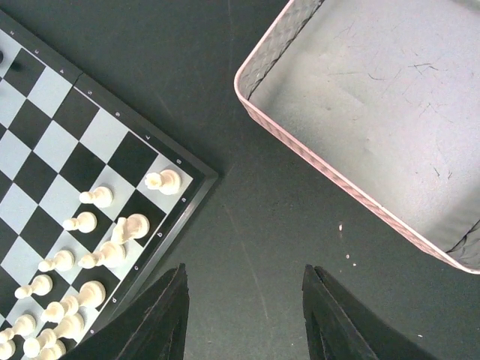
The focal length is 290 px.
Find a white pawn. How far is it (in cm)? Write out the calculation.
Location: (85, 221)
Edge pixels: (67, 230), (95, 217)
Apparent size = sqrt((95 - 67)^2 + (230 - 217)^2) = 31 px
Actual size: about 2.2 cm
Distance from the camera = focal length * actual size / apparent size = 290 * 2.2 / 31 = 20.6 cm
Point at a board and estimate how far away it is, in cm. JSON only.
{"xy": [72, 139], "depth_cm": 23.3}
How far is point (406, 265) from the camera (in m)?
0.195
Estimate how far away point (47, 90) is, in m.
0.239
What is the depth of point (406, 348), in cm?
5.0
